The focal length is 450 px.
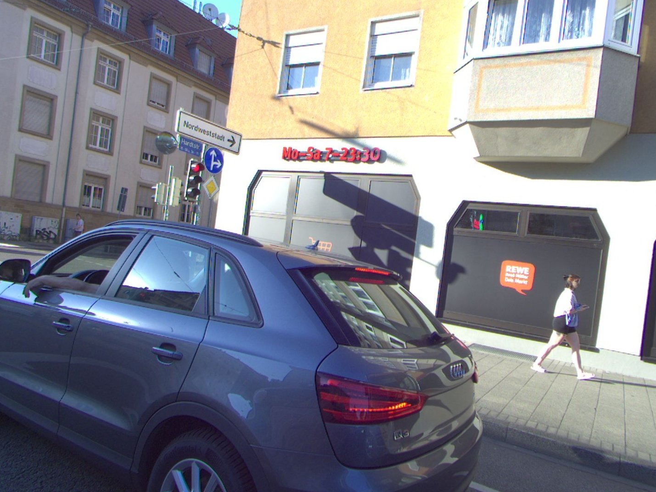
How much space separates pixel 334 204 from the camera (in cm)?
1099

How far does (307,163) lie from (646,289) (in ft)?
25.0

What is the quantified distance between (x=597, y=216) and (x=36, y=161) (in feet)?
85.2

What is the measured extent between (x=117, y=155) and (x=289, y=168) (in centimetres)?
2003

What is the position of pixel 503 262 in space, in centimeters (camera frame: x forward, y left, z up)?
(880, -346, -31)

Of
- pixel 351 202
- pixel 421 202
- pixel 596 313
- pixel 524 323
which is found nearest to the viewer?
pixel 596 313

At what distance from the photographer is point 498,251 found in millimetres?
8903

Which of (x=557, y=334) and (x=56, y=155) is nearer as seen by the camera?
(x=557, y=334)

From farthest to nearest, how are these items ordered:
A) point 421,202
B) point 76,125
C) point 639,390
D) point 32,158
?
point 76,125 → point 32,158 → point 421,202 → point 639,390

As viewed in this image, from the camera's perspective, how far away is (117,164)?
27804mm

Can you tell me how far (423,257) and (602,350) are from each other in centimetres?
370

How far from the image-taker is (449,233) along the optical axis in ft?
31.1

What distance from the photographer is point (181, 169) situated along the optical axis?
31449 mm

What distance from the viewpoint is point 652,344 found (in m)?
7.44

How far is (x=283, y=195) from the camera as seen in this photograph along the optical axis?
11826 millimetres

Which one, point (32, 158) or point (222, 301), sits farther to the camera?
point (32, 158)

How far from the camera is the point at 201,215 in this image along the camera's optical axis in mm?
33158

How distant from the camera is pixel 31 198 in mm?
24449

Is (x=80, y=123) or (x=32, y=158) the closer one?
(x=32, y=158)

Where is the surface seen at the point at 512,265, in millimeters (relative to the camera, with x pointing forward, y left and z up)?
(8739, -3614, -361)

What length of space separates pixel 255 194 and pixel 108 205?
18.8 metres

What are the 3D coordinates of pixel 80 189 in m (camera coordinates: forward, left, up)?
(26.21, 13.81, 3.02)

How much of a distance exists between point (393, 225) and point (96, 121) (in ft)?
76.2
